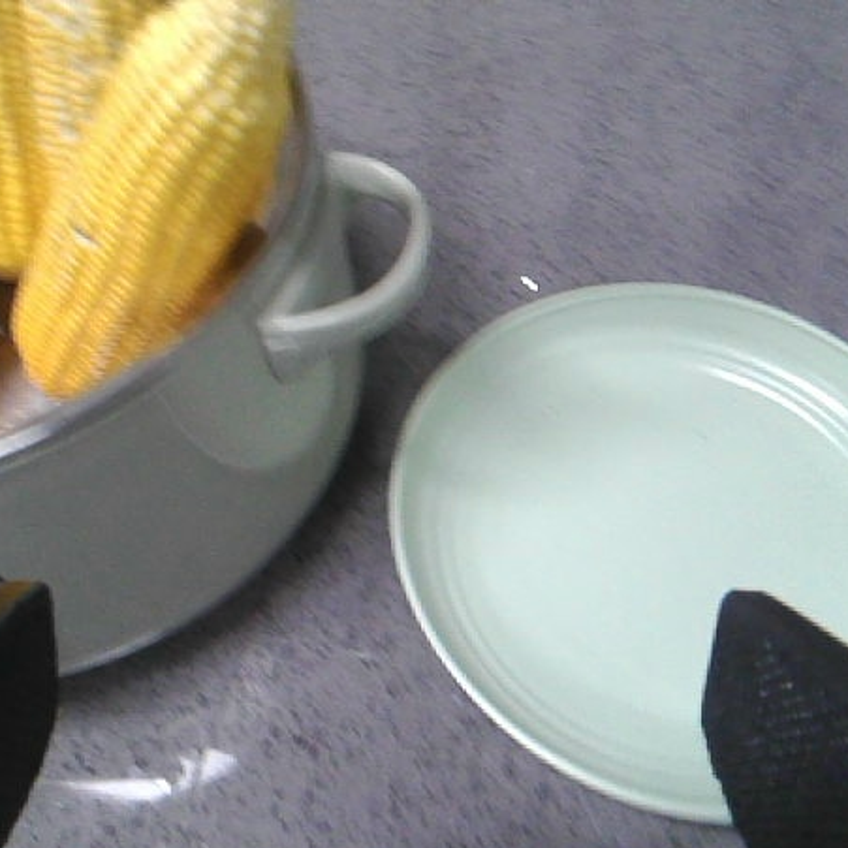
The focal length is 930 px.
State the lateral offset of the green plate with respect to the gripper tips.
Right 3.7 inches
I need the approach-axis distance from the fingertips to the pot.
Approximately 5.0 inches
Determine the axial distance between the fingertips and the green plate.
Approximately 8.9 inches
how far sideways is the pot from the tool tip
Left 2.7 inches
